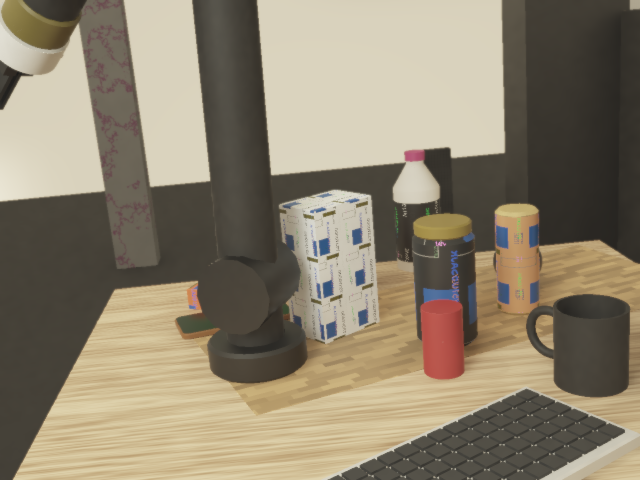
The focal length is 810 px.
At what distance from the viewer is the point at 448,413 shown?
792mm

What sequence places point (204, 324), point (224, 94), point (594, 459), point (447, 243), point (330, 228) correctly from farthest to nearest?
point (204, 324) → point (330, 228) → point (447, 243) → point (224, 94) → point (594, 459)

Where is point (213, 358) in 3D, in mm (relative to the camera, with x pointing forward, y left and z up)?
(908, 119, -133)

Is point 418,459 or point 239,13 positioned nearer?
point 418,459

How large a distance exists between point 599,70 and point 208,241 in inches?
78.69

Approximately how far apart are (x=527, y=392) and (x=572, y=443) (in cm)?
10.0

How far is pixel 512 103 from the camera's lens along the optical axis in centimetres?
316.6

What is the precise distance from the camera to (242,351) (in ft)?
2.929

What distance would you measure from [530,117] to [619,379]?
2.341 m

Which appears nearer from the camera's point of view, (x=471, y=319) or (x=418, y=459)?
(x=418, y=459)

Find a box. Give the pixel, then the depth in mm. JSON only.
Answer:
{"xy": [332, 263], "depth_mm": 968}

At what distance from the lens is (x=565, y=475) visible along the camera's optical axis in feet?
2.133

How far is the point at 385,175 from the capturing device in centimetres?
526.3

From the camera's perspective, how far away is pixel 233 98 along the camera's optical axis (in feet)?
2.720

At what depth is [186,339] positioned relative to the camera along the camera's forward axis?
1035mm

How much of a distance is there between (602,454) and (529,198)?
8.213 feet

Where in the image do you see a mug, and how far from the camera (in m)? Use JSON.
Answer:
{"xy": [587, 343], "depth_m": 0.786}

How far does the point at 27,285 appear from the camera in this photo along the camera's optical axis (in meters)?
3.555

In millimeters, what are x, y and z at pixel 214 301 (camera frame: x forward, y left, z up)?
(885, 115, -67)
